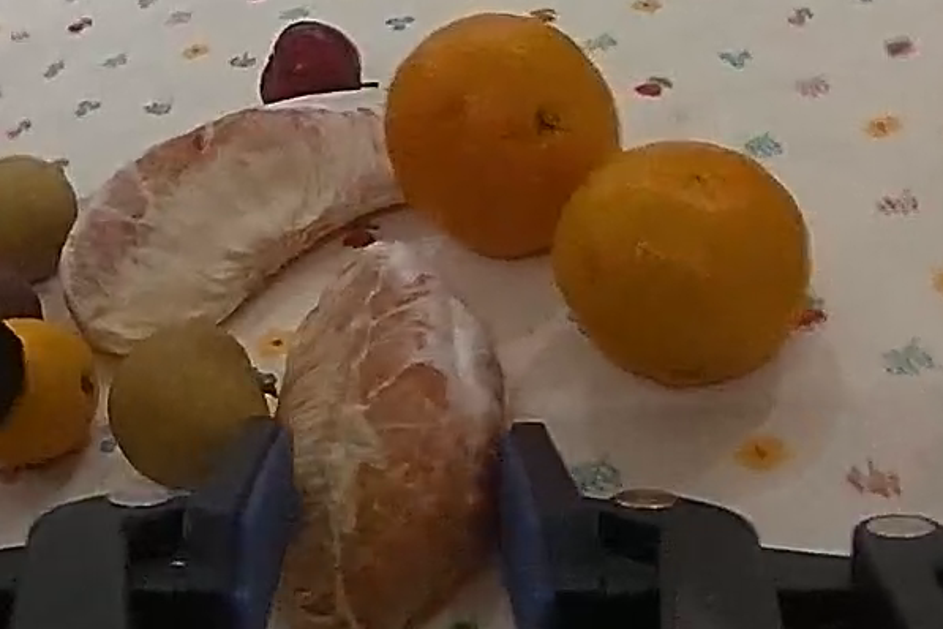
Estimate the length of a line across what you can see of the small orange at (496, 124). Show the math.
Physical span ~ 4.1 cm
Edge pixels: (429, 217), (562, 34)
Apparent span = sqrt((562 - 429)**2 + (217 - 34)**2) = 226 px
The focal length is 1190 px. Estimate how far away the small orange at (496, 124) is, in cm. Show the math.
Distance from the camera = focal length * physical span / apparent span = 1190 * 4.1 / 226 = 21.6 cm
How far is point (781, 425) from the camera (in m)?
0.171
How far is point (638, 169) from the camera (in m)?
0.178
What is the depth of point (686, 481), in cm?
16.7
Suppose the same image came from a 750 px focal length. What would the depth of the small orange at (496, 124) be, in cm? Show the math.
Distance from the camera = focal length * physical span / apparent span = 750 * 4.1 / 226 = 13.6 cm
